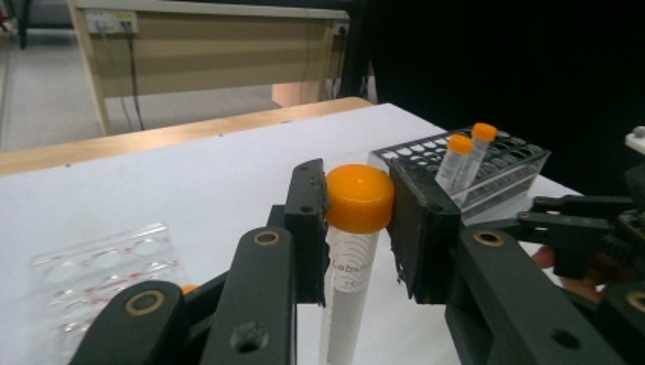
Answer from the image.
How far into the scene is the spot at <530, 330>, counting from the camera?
Maybe 49mm.

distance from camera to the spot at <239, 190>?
Around 405mm.

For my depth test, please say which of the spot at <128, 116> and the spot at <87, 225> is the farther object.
The farther one is the spot at <128, 116>.

